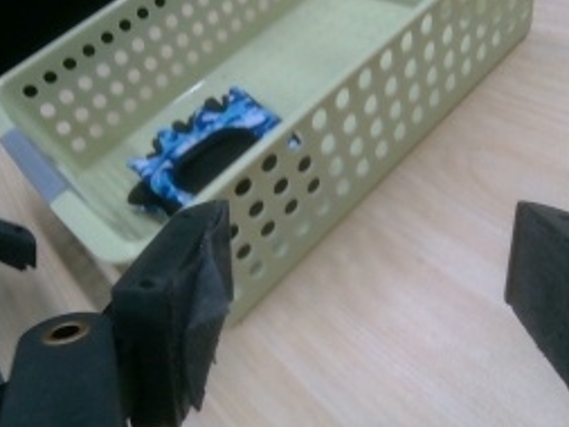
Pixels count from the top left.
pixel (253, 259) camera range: 225 millimeters
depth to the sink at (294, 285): not visible
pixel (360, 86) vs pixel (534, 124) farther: pixel (534, 124)
